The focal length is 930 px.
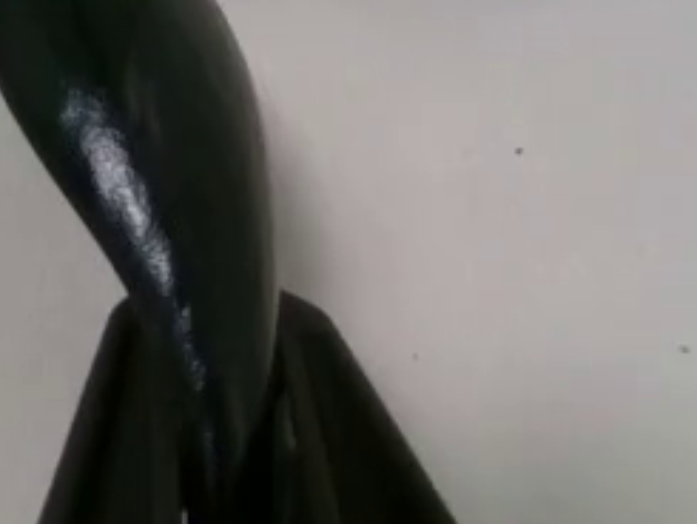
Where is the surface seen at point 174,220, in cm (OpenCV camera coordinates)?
(-1.9, -0.4, 9.7)

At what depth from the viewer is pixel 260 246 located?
0.345ft

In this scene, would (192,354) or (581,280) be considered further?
(581,280)

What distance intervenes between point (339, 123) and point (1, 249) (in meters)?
0.06

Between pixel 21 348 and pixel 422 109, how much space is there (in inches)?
3.14

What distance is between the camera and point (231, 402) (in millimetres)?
97

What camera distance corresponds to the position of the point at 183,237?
0.10 metres

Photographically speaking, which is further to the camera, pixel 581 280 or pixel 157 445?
pixel 581 280

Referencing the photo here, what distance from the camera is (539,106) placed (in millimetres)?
172

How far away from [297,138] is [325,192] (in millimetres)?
11

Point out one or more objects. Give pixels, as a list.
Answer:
- glossy black spoon [115, 101]

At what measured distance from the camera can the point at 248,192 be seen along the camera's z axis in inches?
4.14

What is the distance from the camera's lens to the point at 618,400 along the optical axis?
16.1cm

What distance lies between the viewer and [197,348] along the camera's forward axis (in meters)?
0.10

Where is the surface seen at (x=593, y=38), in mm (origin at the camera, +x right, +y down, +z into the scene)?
(42, -39, 178)

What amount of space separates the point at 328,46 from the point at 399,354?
0.181ft

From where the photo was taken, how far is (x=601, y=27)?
179 mm
